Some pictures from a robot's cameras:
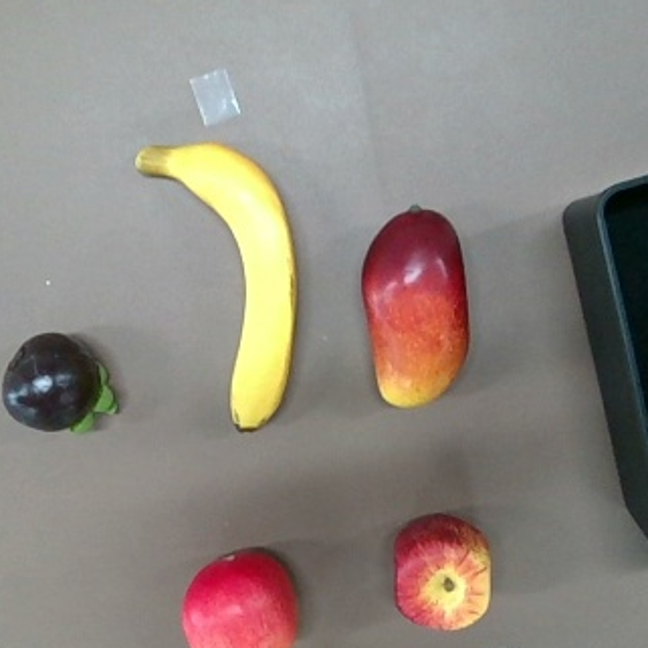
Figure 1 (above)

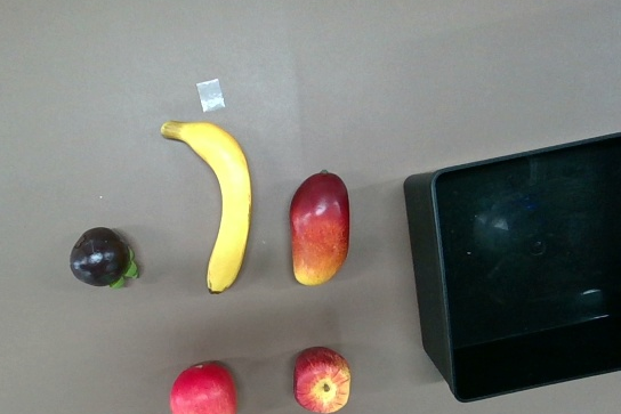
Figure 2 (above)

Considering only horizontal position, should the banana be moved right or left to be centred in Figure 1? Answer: right
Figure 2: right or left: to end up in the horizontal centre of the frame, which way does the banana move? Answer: right
